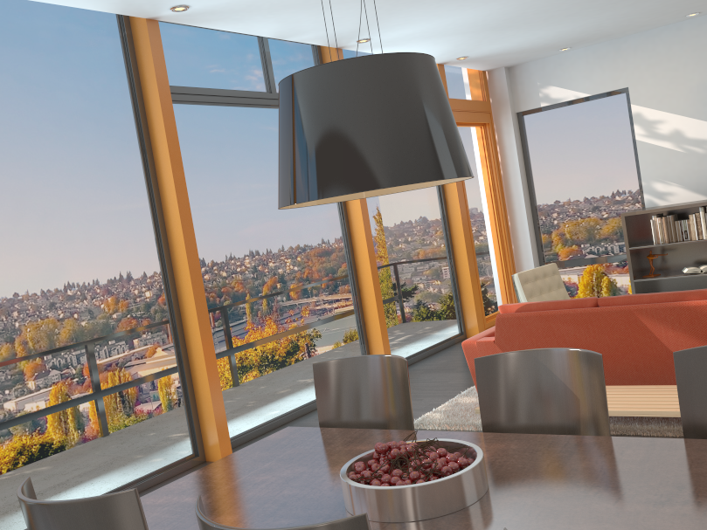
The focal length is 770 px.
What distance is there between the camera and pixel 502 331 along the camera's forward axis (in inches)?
195

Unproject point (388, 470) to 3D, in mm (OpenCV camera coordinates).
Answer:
(102, 602, 2273)

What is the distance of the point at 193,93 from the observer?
231 inches

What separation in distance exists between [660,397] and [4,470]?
366 cm

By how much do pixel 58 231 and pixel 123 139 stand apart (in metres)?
0.85

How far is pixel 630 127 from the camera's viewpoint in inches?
357

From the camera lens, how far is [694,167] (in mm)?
8672

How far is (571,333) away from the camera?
471 cm

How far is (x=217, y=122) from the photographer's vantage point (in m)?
6.07

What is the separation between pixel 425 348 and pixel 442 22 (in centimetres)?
336

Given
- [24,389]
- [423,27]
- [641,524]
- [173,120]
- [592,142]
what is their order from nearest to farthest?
[641,524], [24,389], [173,120], [423,27], [592,142]

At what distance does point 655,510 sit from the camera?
6.27 ft

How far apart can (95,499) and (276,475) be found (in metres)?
0.87

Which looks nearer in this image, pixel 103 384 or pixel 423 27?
pixel 103 384

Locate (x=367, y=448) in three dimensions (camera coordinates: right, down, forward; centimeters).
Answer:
(5, 67, 282)

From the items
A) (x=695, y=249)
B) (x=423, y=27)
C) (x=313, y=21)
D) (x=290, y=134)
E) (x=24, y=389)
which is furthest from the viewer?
(x=695, y=249)

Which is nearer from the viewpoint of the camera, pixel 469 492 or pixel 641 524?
pixel 641 524

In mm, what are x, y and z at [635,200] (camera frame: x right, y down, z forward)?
(3337, -765, 9154)

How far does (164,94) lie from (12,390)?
2222 millimetres

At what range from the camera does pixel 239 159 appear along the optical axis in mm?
6239

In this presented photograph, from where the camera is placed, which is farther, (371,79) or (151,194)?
(151,194)

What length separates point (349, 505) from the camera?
2.21 meters

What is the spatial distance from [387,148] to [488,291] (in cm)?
765
